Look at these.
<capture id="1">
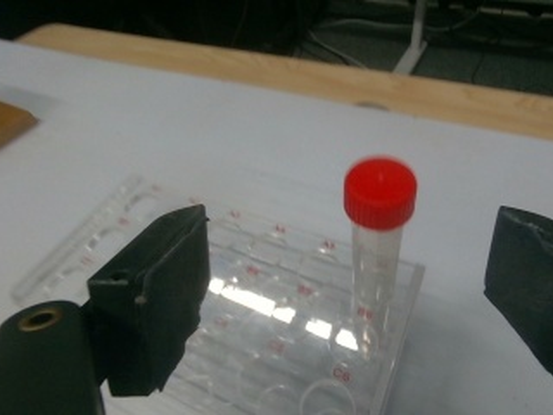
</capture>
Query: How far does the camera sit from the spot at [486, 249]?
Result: 0.224 metres.
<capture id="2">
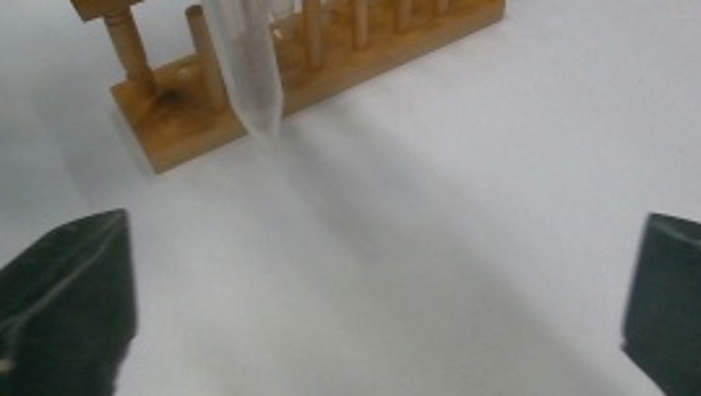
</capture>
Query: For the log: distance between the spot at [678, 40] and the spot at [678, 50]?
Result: 0.012 metres.
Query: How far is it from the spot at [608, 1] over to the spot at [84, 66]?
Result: 0.344 metres.
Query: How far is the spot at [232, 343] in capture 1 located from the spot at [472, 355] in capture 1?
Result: 0.130 metres.
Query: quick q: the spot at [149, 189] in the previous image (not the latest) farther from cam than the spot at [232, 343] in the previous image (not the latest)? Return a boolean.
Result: True
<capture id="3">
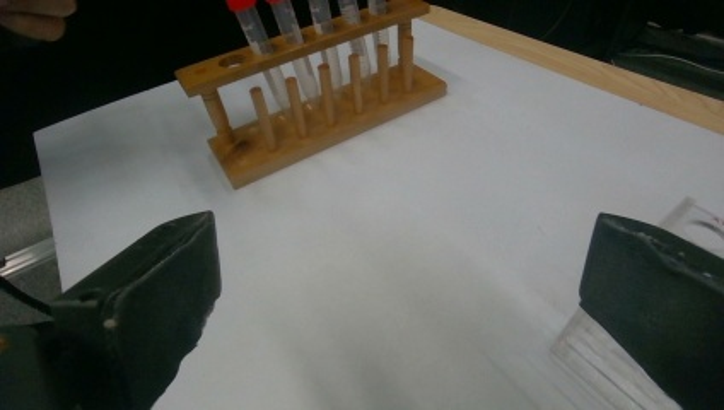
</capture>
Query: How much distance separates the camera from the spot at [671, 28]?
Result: 1.715 metres.
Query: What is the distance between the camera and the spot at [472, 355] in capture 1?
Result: 0.187 metres.
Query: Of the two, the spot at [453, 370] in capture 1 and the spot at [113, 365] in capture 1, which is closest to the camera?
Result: The spot at [113, 365] in capture 1.
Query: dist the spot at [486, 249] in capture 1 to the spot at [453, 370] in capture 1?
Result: 0.081 metres.
